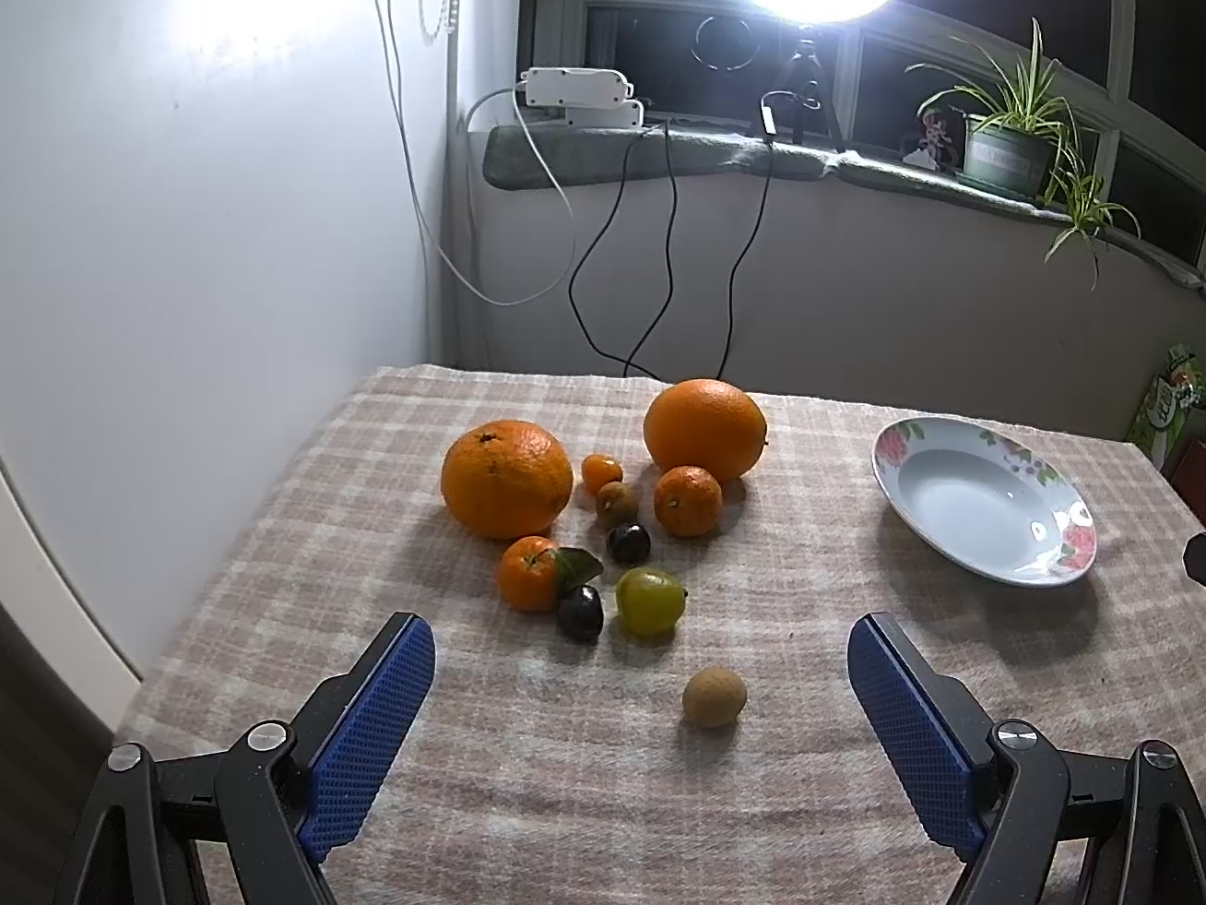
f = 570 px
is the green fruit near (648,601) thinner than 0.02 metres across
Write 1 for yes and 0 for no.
0
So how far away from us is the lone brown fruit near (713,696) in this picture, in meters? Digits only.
0.220
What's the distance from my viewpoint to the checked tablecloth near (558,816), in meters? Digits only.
0.189
